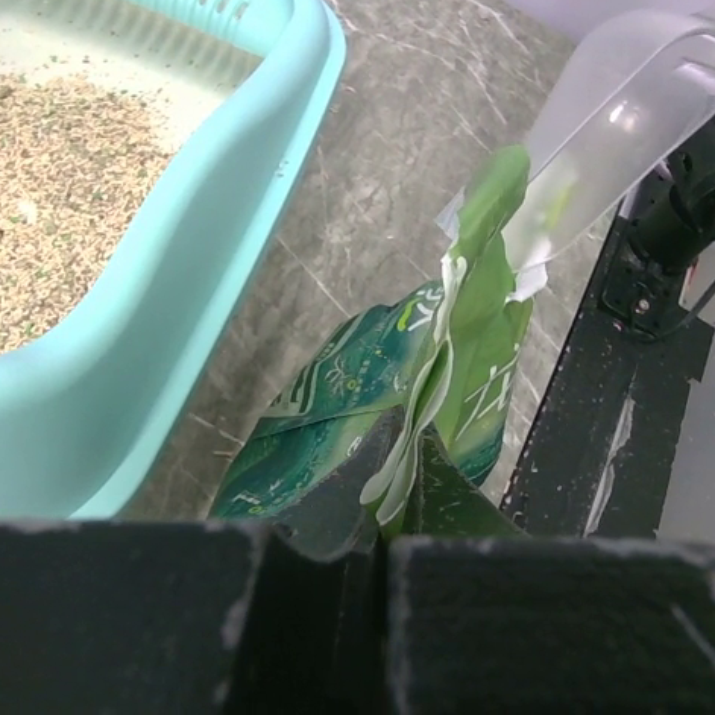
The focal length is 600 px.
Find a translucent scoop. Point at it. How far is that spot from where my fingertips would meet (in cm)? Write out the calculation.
Where the fingertips would meet: pixel (410, 425), depth: about 14.9 cm
Translucent scoop: pixel (650, 76), depth: about 20.0 cm
Ahead = object depth - fingertip depth = 20.0 - 14.9 = 5.1 cm
Right of the fingertips: about 7.9 cm
Down from the fingertips: about -11.2 cm
Distance = sqrt(ahead^2 + right^2 + down^2) = sqrt(5.1^2 + 7.9^2 + (-11.2)^2) = 14.6 cm
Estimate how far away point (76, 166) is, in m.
0.429
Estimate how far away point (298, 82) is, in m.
0.378
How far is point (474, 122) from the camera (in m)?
0.586
